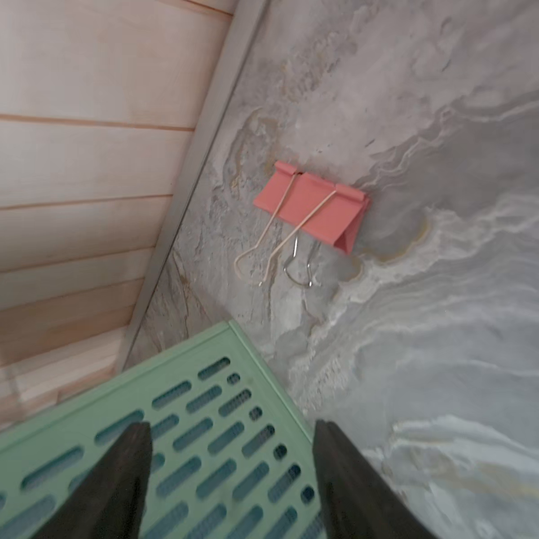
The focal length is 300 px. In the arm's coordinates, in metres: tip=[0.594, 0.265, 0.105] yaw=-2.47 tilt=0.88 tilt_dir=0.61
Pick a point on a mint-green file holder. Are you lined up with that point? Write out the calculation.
Mint-green file holder: pixel (182, 457)
Spot straight below the gripper: (372, 333)
Error right in the image ≈ -0.049 m
Error up in the image ≈ -0.065 m
Image right, in the arm's axes = (cos(yaw), sin(yaw)) = (cos(-2.47), sin(-2.47)) = (-0.783, -0.622)
Image up, in the arm's axes = (-sin(yaw), cos(yaw)) = (0.622, -0.783)
Move = error right × image right + error up × image up = -0.049 × (-0.783, -0.622) + (-0.065) × (0.622, -0.783) = (-0.002, 0.081) m
New position = tip + move = (0.594, 0.265) + (-0.002, 0.081) = (0.592, 0.346) m
Distance to move = √((-0.002)² + 0.081²) = 0.081 m
Lined up (within 0.02 m)? 0.081 ≥ 0.02, so no
